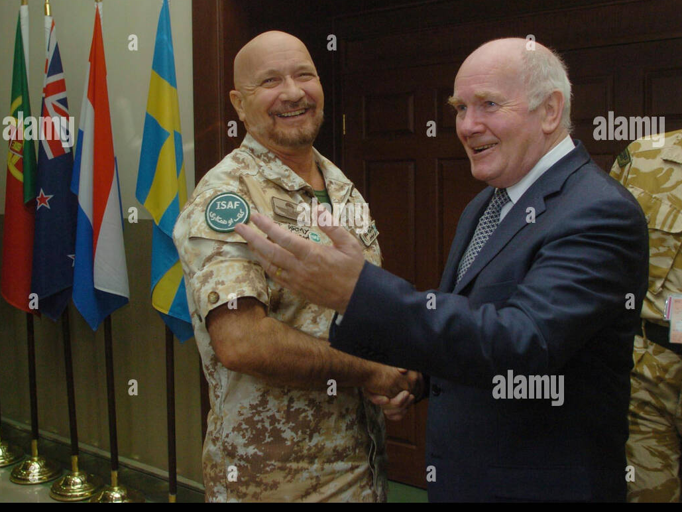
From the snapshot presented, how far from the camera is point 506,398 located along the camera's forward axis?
46.3 inches

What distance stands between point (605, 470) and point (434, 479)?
298 millimetres

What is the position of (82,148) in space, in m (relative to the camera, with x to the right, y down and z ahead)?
(-1.03, -0.43, 2.76)

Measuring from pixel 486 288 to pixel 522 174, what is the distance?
0.82ft

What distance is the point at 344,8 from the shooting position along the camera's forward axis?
2.86 meters

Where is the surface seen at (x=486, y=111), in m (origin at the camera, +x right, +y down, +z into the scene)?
(0.26, -0.26, 1.27)

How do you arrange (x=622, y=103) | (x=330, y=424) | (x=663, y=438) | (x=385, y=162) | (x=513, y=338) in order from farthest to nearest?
(x=385, y=162) > (x=622, y=103) > (x=663, y=438) > (x=330, y=424) > (x=513, y=338)

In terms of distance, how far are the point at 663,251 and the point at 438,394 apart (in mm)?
840

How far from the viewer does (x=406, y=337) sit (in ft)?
3.16

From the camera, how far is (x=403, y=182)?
9.33ft

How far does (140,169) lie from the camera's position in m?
2.61

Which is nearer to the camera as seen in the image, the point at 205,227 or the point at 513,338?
the point at 513,338

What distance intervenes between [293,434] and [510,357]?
0.66 metres

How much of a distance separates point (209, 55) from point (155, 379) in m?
1.39

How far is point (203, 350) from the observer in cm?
151

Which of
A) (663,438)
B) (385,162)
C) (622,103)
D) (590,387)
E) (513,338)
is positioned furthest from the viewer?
(385,162)

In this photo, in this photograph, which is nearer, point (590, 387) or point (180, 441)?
point (590, 387)

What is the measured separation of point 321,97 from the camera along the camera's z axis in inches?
65.9

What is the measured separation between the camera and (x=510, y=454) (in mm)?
1178

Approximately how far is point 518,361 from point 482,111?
508 mm

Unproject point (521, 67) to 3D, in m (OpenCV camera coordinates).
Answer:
(0.32, -0.33, 1.23)

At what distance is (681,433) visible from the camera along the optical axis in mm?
1793

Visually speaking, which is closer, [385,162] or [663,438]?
[663,438]
